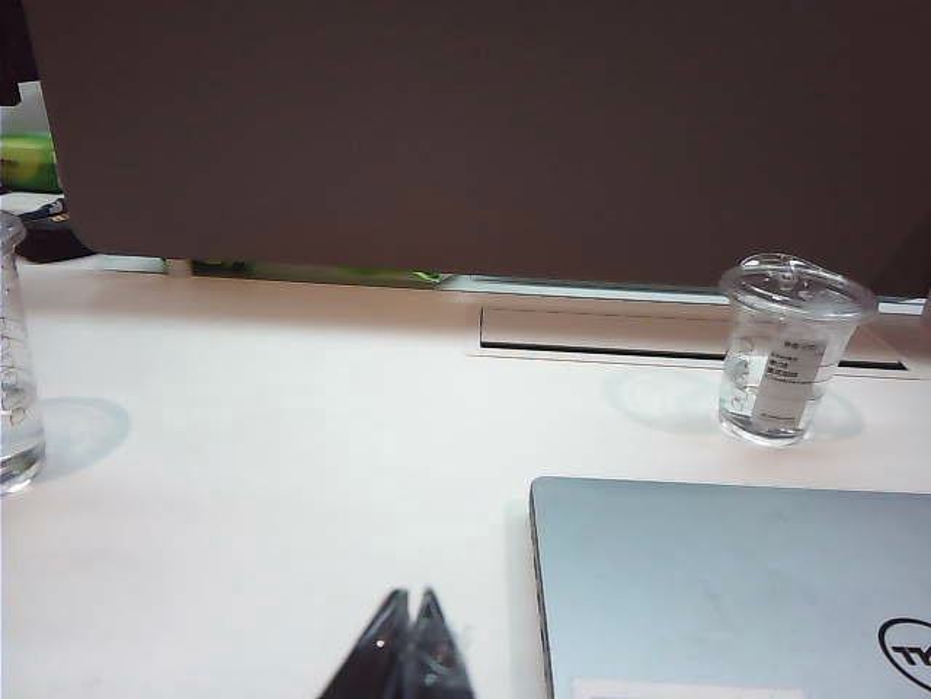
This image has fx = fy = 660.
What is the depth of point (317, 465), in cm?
40.7
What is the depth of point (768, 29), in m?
0.569
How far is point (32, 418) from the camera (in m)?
0.384
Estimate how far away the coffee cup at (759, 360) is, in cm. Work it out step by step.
Actual size ≈ 12.5 cm
Endpoints: (723, 424), (815, 265)
Apparent size = √((815 - 723)² + (424 - 265)²) = 184 px
Depth = focal length · actual size / apparent size = 660 · 12.5 / 184 = 44.8 cm
